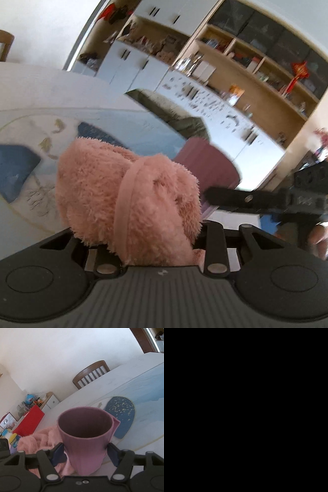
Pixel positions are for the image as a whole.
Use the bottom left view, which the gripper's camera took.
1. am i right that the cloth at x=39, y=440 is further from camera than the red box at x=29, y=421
no
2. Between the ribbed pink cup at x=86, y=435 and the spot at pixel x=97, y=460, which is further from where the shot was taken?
ribbed pink cup at x=86, y=435
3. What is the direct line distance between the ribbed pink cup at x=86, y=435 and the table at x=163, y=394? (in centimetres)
22.4
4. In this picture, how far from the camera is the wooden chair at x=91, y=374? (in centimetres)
133.1
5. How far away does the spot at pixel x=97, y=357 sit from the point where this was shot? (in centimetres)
124.0
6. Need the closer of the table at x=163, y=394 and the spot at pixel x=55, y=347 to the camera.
table at x=163, y=394
